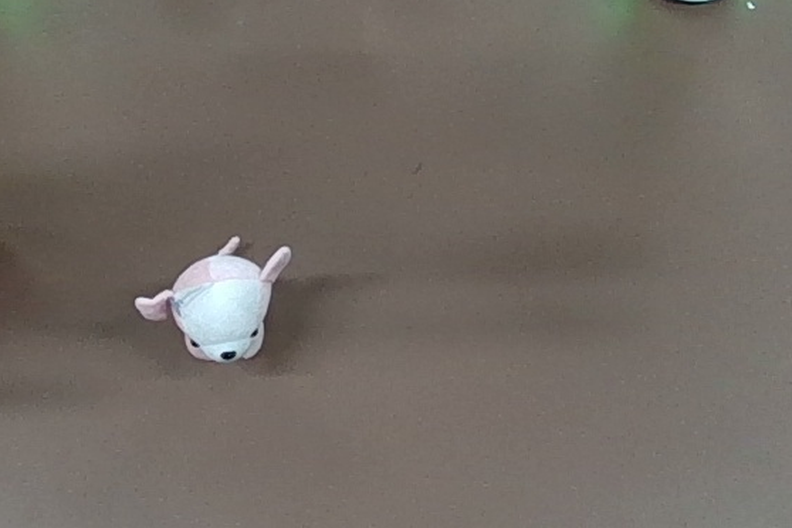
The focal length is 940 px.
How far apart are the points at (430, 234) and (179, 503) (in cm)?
44.2
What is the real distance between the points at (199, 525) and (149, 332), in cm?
23.8
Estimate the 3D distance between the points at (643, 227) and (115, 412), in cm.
67.8
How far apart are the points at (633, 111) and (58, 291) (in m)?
0.770
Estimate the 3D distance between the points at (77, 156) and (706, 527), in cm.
87.4
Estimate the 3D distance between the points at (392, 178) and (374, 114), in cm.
9.7
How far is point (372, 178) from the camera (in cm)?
119.3
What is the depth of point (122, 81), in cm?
124.6
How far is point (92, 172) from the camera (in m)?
1.204
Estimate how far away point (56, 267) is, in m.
1.162
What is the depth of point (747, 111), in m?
1.213
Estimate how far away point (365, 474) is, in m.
1.060
